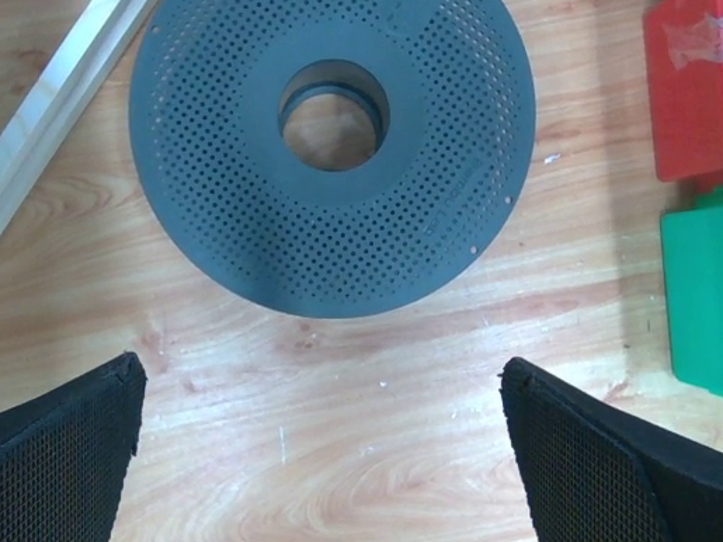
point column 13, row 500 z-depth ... 3.3 inches
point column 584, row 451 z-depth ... 4.0 inches
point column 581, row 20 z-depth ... 14.9 inches
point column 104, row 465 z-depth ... 4.7 inches
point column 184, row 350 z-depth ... 14.1 inches
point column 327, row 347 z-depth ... 14.4 inches
